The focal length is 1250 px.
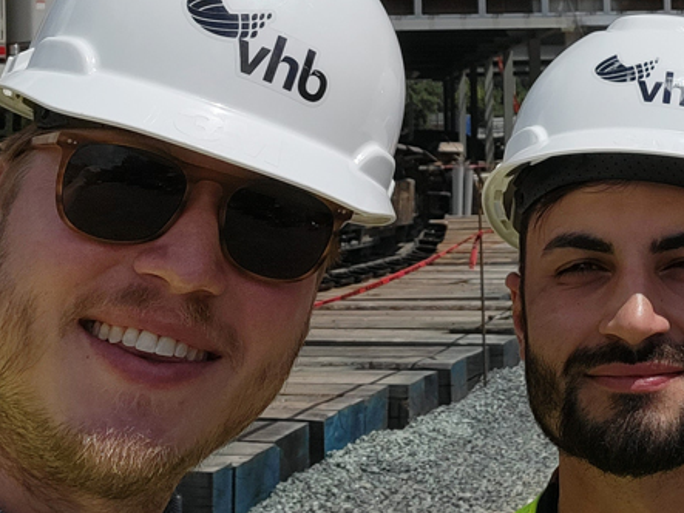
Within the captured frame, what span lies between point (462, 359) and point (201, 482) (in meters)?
3.03

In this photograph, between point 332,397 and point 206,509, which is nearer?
point 206,509

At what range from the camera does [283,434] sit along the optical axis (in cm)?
614

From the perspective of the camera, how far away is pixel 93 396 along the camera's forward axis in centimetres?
173

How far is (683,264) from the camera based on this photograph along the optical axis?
6.81ft

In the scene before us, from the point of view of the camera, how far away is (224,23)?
2015 millimetres

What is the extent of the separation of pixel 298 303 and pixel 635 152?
71 cm

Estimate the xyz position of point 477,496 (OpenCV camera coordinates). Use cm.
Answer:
(66, 117, 608)

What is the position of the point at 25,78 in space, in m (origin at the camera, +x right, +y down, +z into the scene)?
(-0.48, -0.28, 1.99)

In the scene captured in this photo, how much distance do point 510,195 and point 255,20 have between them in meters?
1.01

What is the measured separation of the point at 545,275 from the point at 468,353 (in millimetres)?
6278

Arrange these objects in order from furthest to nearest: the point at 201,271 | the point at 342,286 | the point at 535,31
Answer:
the point at 535,31 → the point at 342,286 → the point at 201,271

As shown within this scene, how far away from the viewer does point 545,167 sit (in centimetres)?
234

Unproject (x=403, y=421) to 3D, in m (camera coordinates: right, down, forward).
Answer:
(0.36, 0.95, 7.29)

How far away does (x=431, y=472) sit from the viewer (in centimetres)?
642

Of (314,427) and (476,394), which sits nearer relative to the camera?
(314,427)

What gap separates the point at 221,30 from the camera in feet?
6.62

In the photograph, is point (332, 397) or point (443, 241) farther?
point (443, 241)

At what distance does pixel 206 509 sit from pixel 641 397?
148 inches

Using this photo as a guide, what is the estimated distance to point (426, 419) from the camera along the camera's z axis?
745cm

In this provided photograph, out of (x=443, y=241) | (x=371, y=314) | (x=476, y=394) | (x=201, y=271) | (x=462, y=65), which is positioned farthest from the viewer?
(x=462, y=65)

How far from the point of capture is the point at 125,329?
1.74 metres

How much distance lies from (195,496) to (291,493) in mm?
654
